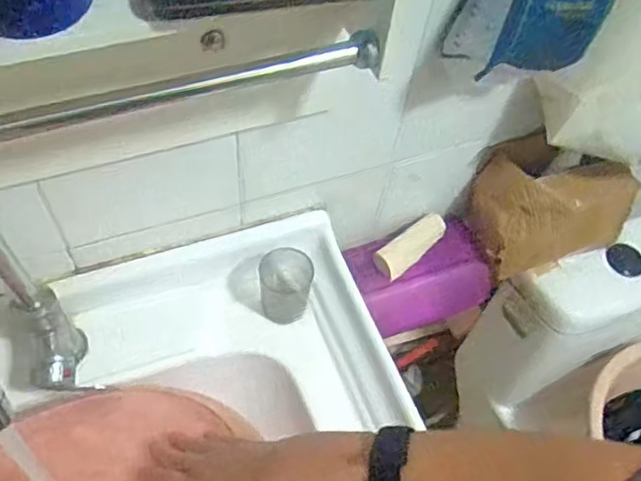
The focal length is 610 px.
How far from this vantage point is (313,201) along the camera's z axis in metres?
0.81

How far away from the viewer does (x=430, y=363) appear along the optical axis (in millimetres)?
1305

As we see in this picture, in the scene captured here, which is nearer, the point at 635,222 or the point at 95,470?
the point at 95,470

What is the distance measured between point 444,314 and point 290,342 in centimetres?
30.9

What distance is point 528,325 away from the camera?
3.387 ft

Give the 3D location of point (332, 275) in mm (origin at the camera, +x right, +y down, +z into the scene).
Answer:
(15, 44, 753)

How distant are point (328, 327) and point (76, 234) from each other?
0.31m

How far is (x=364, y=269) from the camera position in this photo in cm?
87.0

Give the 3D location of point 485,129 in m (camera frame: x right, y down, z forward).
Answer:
(0.215, -0.145, 0.791)

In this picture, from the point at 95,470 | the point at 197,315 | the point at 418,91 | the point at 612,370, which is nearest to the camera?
the point at 95,470

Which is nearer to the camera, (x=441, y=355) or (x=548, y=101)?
(x=548, y=101)

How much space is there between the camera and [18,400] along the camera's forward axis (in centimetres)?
68.8

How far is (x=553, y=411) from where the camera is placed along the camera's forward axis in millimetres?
1097

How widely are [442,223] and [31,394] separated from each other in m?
0.58

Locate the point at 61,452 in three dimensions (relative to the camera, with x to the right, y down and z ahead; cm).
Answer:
(-22.8, 18.6, 53.4)

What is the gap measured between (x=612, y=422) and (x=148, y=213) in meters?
0.93

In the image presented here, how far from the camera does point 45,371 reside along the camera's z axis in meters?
0.62

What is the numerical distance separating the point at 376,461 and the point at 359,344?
1.177 ft

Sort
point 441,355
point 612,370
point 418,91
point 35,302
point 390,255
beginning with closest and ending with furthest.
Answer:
point 35,302, point 418,91, point 390,255, point 612,370, point 441,355

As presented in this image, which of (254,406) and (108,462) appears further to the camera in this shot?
(254,406)

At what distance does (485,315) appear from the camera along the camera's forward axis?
1.17 m

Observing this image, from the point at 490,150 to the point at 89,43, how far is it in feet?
1.92

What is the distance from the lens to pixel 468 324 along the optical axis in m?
1.23
